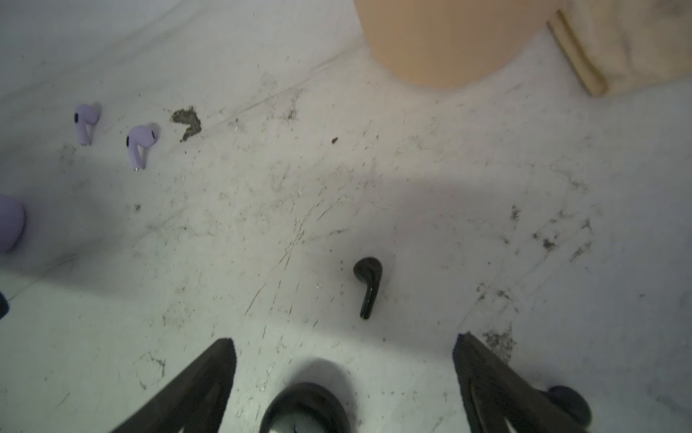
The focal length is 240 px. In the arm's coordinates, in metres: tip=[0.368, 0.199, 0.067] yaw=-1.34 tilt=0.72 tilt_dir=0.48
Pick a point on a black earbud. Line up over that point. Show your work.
Black earbud: pixel (371, 283)
Going straight down, the gripper lands at: (357, 321)
Gap right in the image ≈ 0.011 m
Gap up in the image ≈ 0.021 m
Image right, in the arm's axes = (cos(yaw), sin(yaw)) = (cos(-1.34), sin(-1.34)) = (0.229, -0.973)
Image up, in the arm's axes = (-sin(yaw), cos(yaw)) = (0.973, 0.229)
Move = gap right · image right + gap up · image up = 0.011 · (0.229, -0.973) + 0.021 · (0.973, 0.229) = (0.023, -0.006) m
Target = tip + move = (0.368, 0.199) + (0.023, -0.006) = (0.391, 0.193) m
Distance to move = √(0.023² + (-0.006)²) = 0.024 m
Lined up before the move (within 0.02 m)? 0.024 ≥ 0.02, so no
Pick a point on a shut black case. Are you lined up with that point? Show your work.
Shut black case: pixel (305, 408)
Going straight down, the gripper lands at: (357, 321)
Gap right in the image ≈ -0.024 m
Gap up in the image ≈ -0.036 m
Image right, in the arm's axes = (cos(yaw), sin(yaw)) = (cos(-1.34), sin(-1.34)) = (0.229, -0.973)
Image up, in the arm's axes = (-sin(yaw), cos(yaw)) = (0.973, 0.229)
Move = gap right · image right + gap up · image up = -0.024 · (0.229, -0.973) + (-0.036) · (0.973, 0.229) = (-0.041, 0.015) m
Target = tip + move = (0.368, 0.199) + (-0.041, 0.015) = (0.327, 0.214) m
Distance to move = √((-0.041)² + 0.015²) = 0.044 m
Lined up (within 0.02 m)? 0.044 ≥ 0.02, so no
